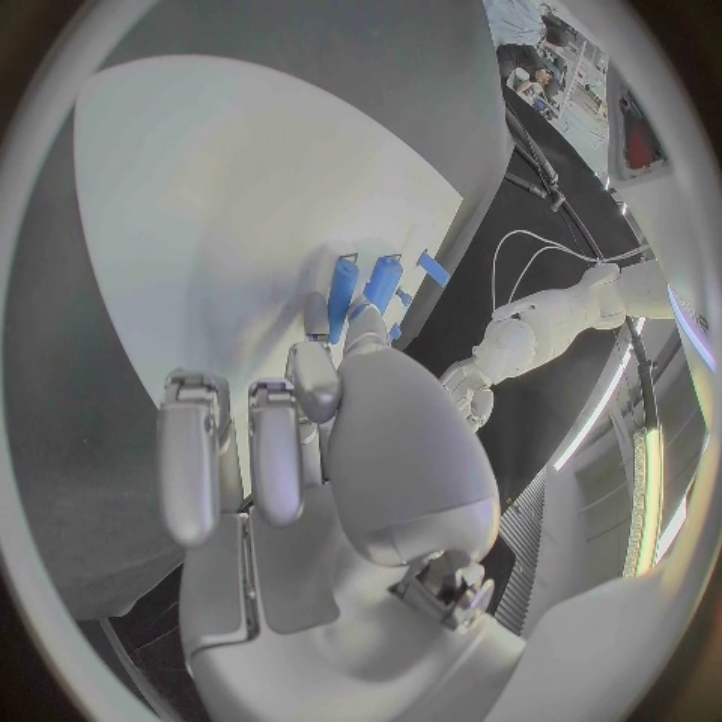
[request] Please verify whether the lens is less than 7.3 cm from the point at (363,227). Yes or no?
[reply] no
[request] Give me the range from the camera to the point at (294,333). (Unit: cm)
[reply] 14 cm
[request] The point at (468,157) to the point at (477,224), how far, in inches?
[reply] 16 in
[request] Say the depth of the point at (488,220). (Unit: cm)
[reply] 55 cm
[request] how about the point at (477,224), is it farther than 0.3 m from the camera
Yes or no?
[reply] yes
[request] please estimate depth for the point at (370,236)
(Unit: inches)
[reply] 6 in
